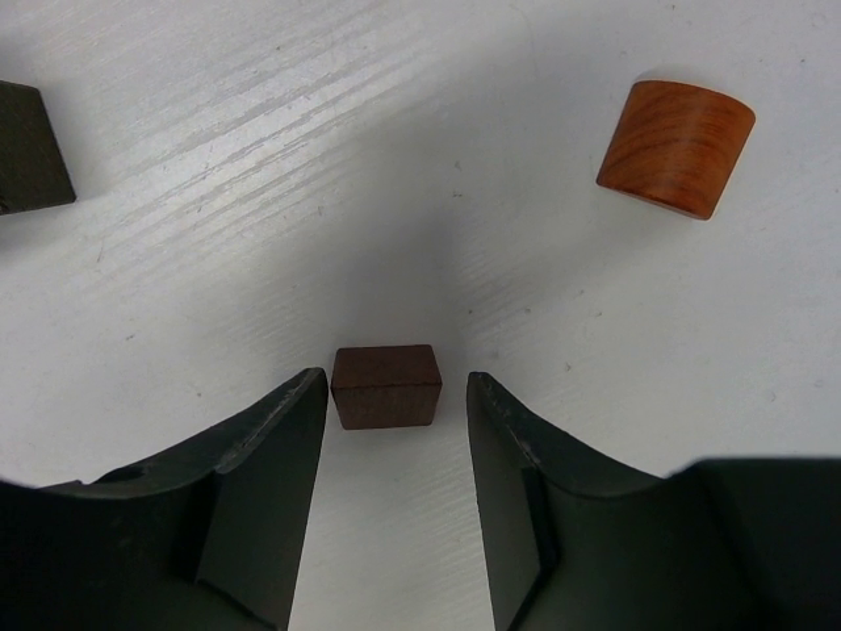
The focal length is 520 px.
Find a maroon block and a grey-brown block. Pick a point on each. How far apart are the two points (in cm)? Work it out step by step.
Maroon block: pixel (386, 387), depth ≈ 14.1 cm
Grey-brown block: pixel (33, 174), depth ≈ 12.5 cm
Gap across the image ≈ 10.2 cm
Depth gap = 14.1 - 12.5 = 1.6 cm
Distance = √(gap across the image² + depth gap²) = √(10.2² + 1.6²) = 10.3 cm
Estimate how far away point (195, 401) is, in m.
0.162
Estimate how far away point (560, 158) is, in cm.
14.8
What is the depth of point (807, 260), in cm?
16.4
